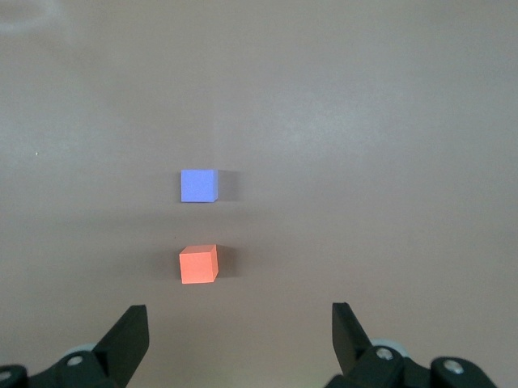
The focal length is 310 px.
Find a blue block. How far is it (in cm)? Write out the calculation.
Pixel: (198, 182)
Endpoints: (181, 185), (217, 185)
Size in pixels = 217 − 181 = 36 px
True size ≈ 6.7 cm
Depth = focal length × true size / size in pixels = 310 × 6.7 / 36 = 57.7 cm
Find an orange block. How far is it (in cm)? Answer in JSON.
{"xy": [198, 259], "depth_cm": 60.1}
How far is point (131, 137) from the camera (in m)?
0.64
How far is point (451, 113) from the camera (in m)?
0.62
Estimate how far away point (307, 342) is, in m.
0.68
